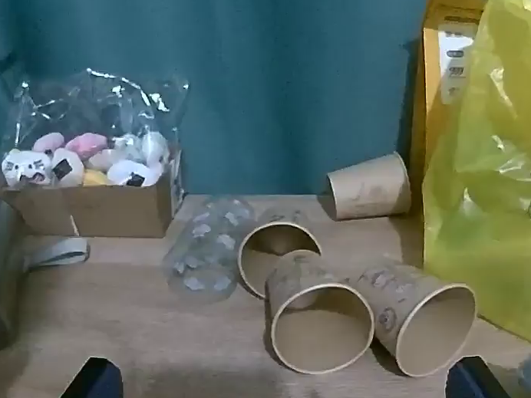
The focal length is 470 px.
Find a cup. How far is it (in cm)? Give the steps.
Pixel: (399, 296)
Opposite edges: (374, 332), (468, 287)
Apparent size = √((468 - 374)² + (332 - 287)²) = 104 px
Physical size ≈ 7.2 cm
Depth = focal length × physical size / apparent size = 470 × 7.2 / 104 = 32.5 cm
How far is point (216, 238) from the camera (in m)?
0.417
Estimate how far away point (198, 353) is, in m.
0.349
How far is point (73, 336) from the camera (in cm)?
36.4
